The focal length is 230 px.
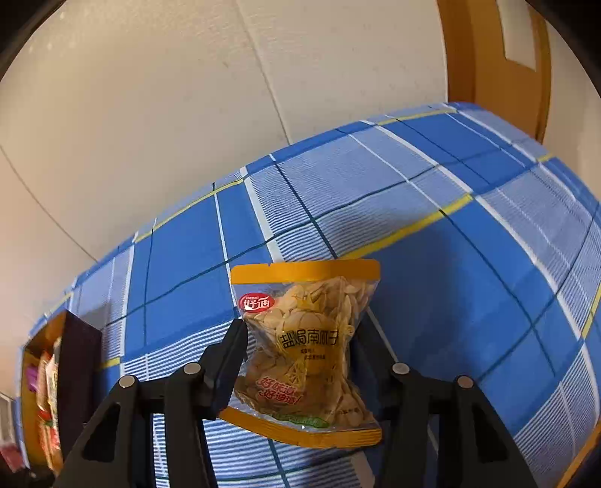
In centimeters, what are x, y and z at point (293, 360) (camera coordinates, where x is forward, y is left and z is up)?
(9.0, 0.0, -4.1)

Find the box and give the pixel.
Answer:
(41,375)

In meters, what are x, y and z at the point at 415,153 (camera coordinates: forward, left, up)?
(0.192, -0.123, 0.109)

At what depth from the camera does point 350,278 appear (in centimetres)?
10.0

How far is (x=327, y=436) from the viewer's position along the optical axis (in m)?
0.079

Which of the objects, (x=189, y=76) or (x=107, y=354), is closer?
(x=107, y=354)

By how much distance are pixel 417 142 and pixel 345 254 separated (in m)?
0.170

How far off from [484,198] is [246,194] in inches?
8.89

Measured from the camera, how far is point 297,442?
0.263 ft

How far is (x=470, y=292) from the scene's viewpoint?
0.110 m

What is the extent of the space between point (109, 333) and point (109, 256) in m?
0.133

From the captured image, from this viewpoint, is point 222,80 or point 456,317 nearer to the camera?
point 456,317

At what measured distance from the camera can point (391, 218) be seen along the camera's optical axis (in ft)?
0.516

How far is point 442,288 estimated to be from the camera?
0.118m

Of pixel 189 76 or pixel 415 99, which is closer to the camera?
pixel 189 76

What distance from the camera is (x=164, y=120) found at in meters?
0.210

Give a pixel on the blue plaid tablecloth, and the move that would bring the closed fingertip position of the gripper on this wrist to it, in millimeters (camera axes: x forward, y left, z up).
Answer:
[451, 263], offset (-4, -101, 35)

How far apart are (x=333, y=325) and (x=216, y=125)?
274 millimetres

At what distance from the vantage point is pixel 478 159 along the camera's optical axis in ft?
0.553
